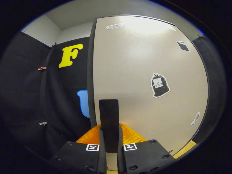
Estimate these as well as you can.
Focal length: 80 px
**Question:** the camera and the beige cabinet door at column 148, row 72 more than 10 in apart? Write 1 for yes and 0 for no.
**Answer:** 0

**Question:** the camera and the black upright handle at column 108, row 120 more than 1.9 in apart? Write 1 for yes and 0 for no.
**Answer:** 1

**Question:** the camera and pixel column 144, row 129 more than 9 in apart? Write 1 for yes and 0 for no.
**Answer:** 0

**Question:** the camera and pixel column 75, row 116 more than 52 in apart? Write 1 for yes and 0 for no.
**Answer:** 0

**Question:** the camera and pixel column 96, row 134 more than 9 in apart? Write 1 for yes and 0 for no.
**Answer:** 0

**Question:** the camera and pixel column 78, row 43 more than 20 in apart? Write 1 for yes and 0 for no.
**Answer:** 1

